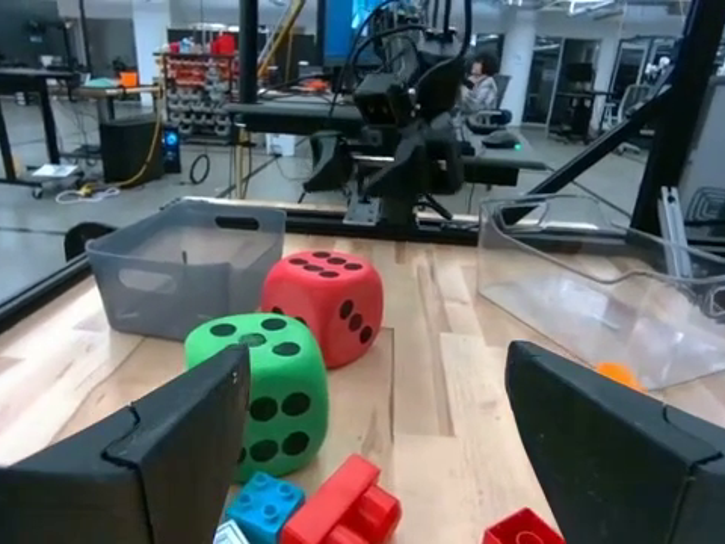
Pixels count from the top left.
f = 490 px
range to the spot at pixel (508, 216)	0.71 m
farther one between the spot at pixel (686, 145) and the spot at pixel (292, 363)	the spot at pixel (686, 145)
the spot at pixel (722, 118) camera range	2.08 m
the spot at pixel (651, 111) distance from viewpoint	0.67 m
